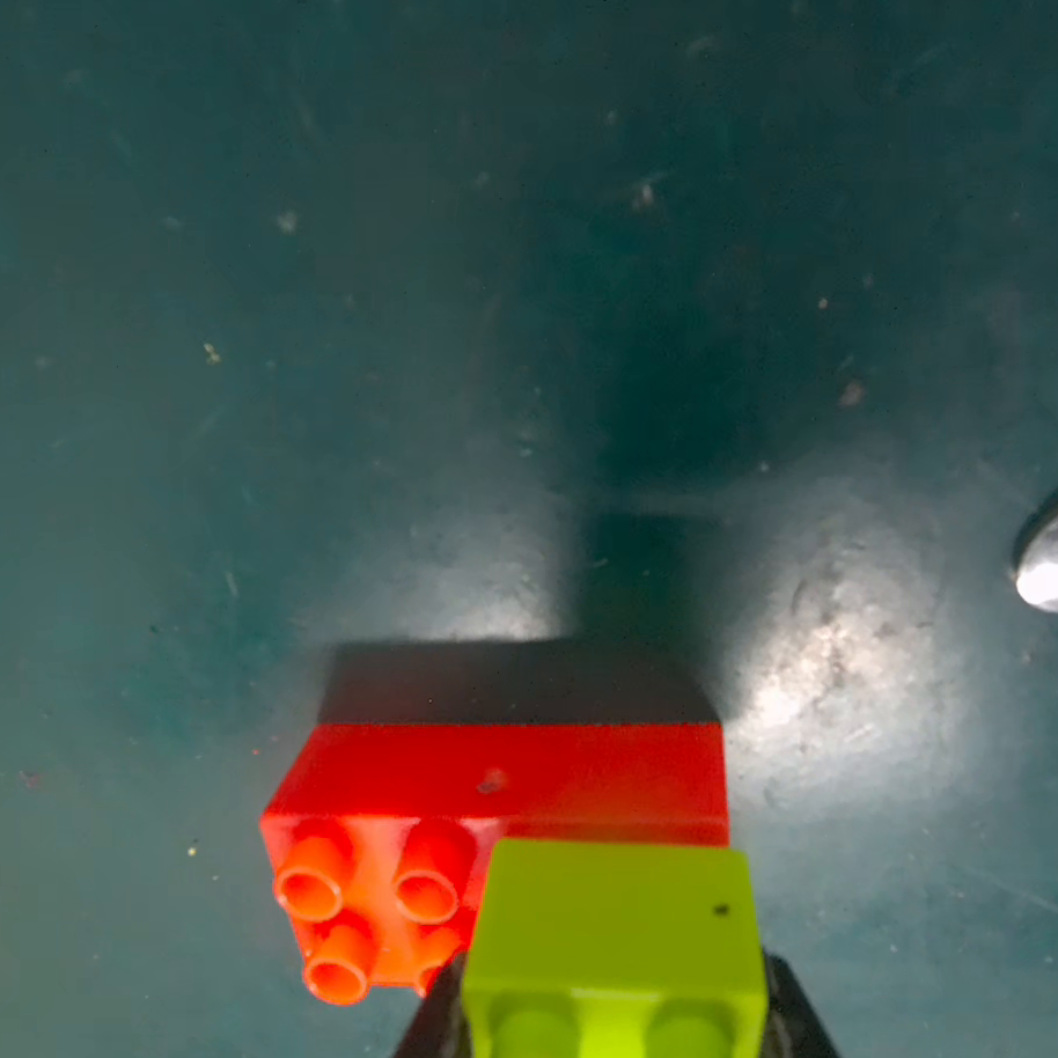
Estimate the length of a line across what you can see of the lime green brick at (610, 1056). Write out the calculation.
Real size: about 2.9 cm
Opposite edges: (474, 1056), (756, 1056)
Apparent size = 756 - 474 = 282 px
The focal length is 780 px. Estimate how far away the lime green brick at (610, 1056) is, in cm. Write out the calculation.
Depth = focal length * real size / apparent size = 780 * 2.9 / 282 = 8.0 cm
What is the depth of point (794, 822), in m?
0.120
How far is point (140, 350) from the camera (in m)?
0.097
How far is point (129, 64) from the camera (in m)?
0.084
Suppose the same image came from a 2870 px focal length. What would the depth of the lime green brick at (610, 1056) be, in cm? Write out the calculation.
Depth = focal length * real size / apparent size = 2870 * 2.9 / 282 = 29.5 cm
